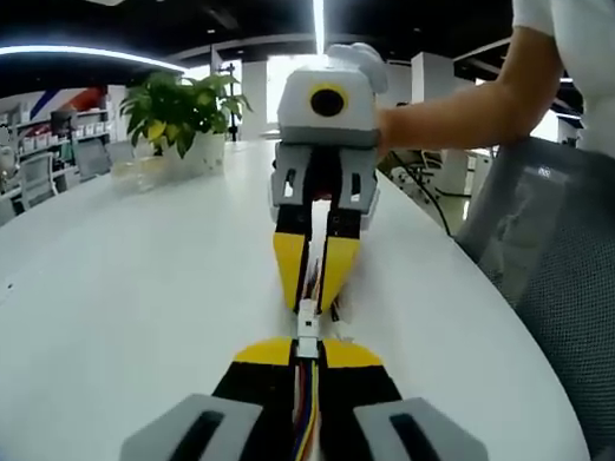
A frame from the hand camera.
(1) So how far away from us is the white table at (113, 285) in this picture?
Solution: 197 mm
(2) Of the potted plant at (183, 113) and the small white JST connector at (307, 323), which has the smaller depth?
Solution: The small white JST connector
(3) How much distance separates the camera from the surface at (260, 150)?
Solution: 1151 mm
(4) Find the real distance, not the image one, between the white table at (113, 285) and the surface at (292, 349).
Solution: 216 mm
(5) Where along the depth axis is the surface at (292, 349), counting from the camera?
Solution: 104 mm
